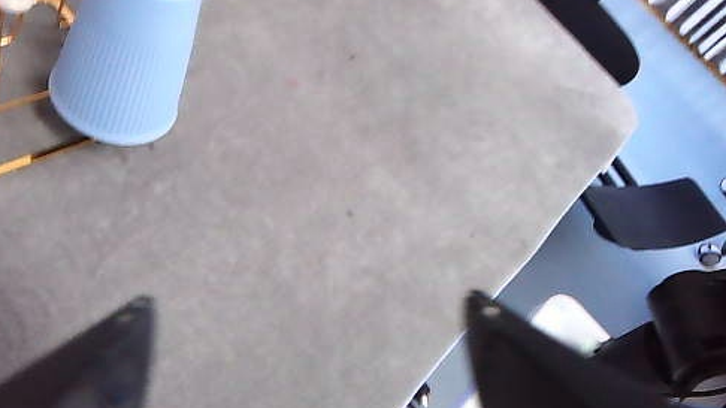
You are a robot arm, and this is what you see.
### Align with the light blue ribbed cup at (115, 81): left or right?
Looks like left.

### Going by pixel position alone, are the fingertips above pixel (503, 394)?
Yes.

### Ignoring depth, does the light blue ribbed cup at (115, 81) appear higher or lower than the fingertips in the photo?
The light blue ribbed cup at (115, 81) is higher in the photo.

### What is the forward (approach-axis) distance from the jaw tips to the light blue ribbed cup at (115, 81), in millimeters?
277 mm forward.

